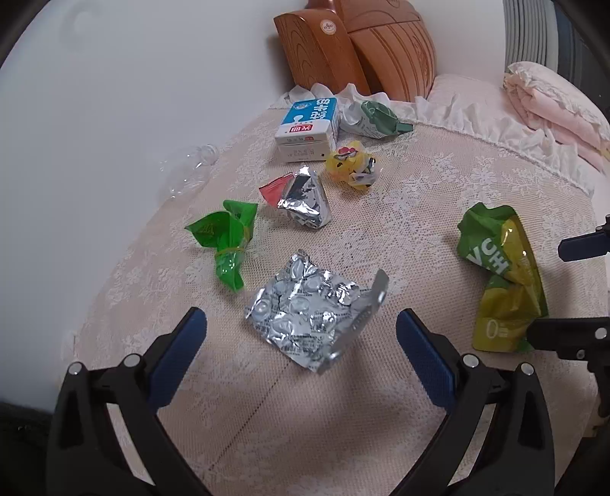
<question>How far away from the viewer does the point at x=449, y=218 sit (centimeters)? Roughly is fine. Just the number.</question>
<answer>18</answer>
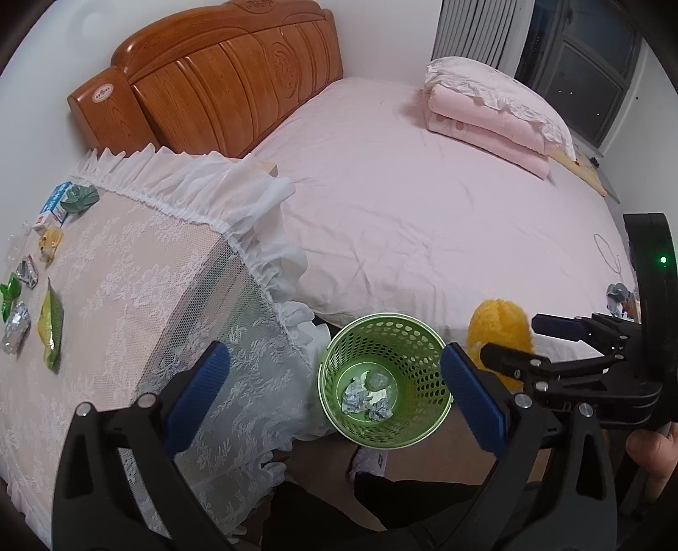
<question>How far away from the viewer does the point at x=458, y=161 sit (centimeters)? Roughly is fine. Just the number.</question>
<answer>85</answer>
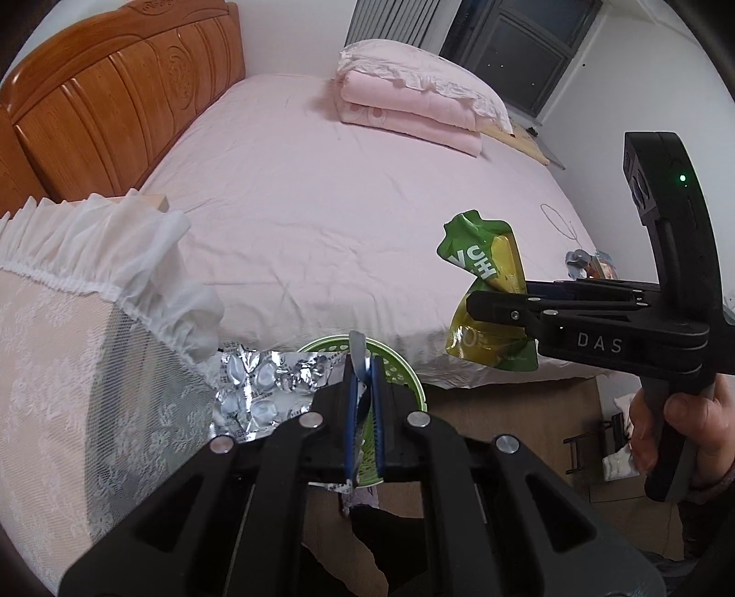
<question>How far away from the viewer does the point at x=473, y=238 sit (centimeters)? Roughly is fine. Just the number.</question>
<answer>18</answer>
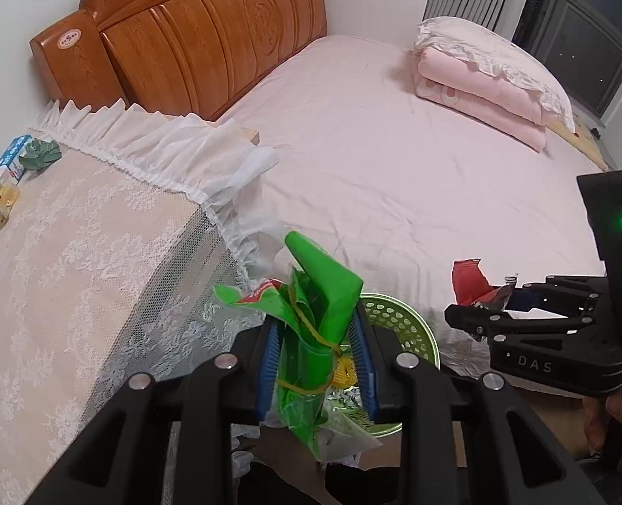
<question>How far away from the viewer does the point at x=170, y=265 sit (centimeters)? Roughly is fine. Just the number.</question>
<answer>22</answer>
